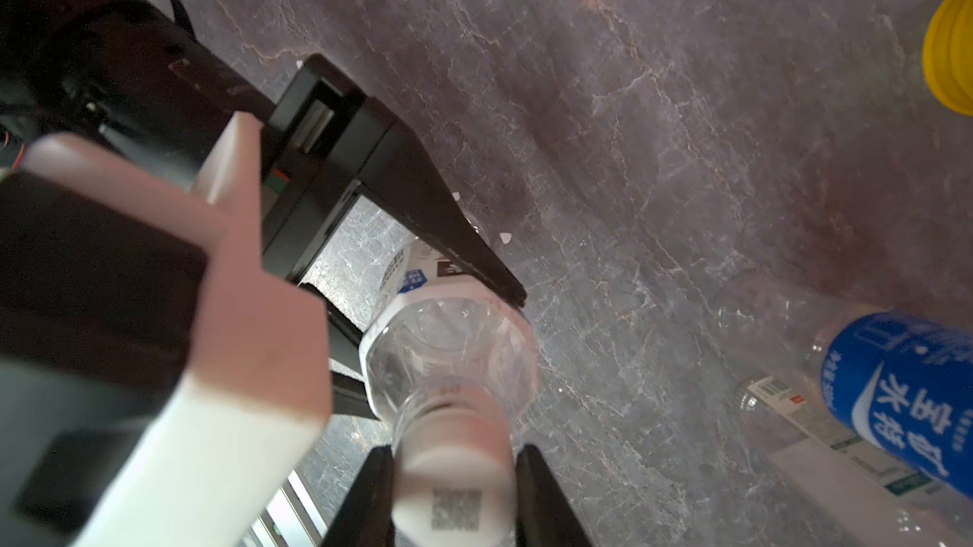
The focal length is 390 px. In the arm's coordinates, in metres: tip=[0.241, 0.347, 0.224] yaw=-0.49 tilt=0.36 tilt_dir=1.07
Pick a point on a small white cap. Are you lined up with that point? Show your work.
Small white cap: pixel (455, 510)
Going straight down, the gripper lands at: (455, 471)
Offset right in the image ≈ 0.000 m
Offset up in the image ≈ -0.001 m
Image right, in the arm's axes = (cos(yaw), sin(yaw)) = (cos(-0.49), sin(-0.49)) = (0.882, -0.471)
Image up, in the arm's axes = (-sin(yaw), cos(yaw)) = (0.471, 0.882)
Move = offset right × image right + offset up × image up = 0.000 × (0.882, -0.471) + (-0.001) × (0.471, 0.882) = (0.000, -0.001) m
Target = tip + move = (0.241, 0.347) + (0.000, -0.001) = (0.241, 0.346) m
Distance to move = √(0.000² + (-0.001)²) = 0.001 m
Lined up (within 0.02 m)? 0.001 < 0.02, so yes
